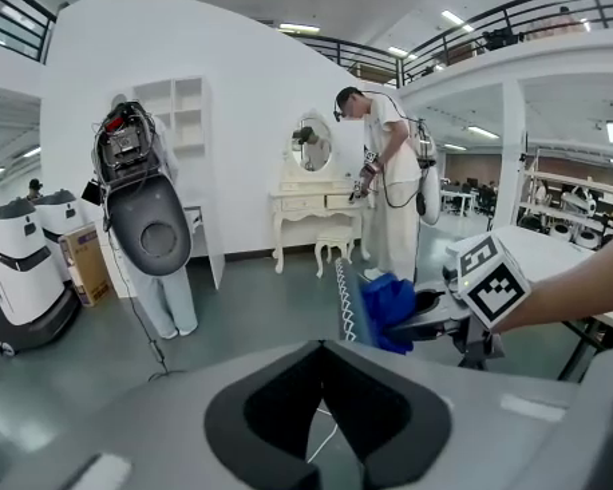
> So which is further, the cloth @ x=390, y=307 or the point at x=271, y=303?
That would be the point at x=271, y=303.
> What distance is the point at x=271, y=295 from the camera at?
The depth is 1.56 meters.
